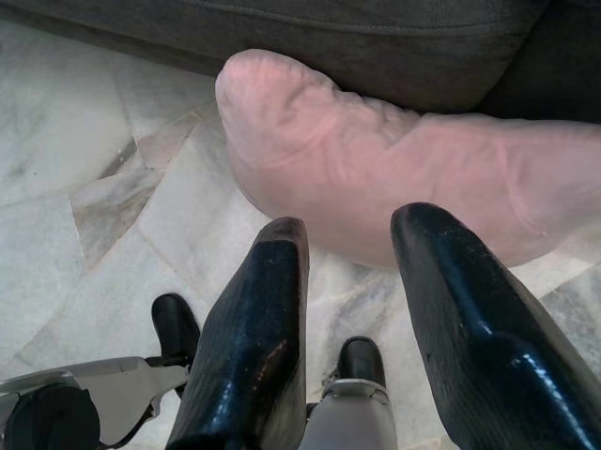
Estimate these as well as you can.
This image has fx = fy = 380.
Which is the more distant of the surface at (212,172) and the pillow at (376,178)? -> The surface at (212,172).
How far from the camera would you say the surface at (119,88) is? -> 79.2 centimeters.
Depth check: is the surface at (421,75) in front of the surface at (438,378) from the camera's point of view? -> No.
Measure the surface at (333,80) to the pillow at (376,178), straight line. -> 10.9 centimeters.
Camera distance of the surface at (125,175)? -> 74.6 centimeters.
